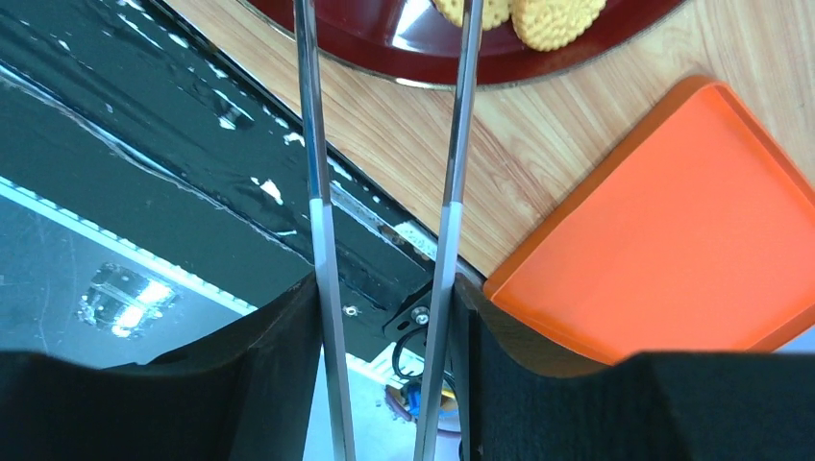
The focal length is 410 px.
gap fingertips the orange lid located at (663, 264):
0.282 meters
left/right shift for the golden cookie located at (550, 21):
right: 0.074 meters
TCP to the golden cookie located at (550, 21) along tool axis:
0.116 meters
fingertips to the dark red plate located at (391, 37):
0.123 meters
